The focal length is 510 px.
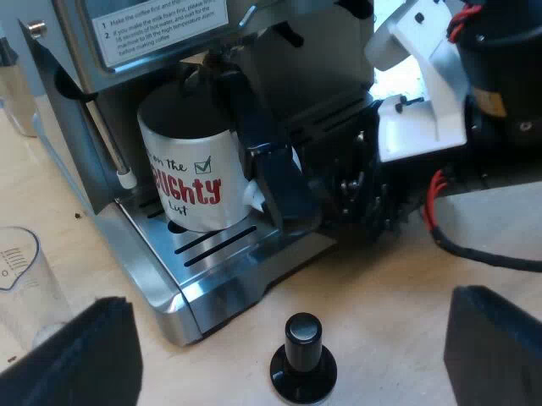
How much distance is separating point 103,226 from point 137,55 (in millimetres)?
209

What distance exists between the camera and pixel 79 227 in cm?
49.0

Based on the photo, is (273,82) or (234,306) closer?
(234,306)

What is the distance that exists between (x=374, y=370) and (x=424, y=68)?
0.725 ft

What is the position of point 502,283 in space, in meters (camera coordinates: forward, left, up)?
(0.438, -0.190, -0.057)

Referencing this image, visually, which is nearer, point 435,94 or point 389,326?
point 435,94

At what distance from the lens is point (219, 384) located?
381mm

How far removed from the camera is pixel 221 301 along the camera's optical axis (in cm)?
38.5

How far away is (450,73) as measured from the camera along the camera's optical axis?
0.291m

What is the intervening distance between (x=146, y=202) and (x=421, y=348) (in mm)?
250

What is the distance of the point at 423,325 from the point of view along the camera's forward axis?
412mm

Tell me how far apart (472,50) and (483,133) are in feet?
0.165

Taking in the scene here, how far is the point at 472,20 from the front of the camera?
26.7 centimetres

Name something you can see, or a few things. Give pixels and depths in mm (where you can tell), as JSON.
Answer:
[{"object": "measuring glass", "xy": [21, 270]}, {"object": "thin wand", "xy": [109, 143], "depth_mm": 382}, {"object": "black-knobbed tamper", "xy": [303, 355], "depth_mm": 338}, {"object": "table", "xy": [381, 320], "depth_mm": 415}, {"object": "espresso machine", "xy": [102, 51], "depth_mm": 239}]

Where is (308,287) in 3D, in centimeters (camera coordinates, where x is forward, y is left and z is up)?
(43.9, -2.6, -6.1)

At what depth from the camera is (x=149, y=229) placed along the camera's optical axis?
1.350 feet

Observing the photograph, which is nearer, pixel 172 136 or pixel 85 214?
pixel 172 136

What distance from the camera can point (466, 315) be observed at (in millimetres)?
108
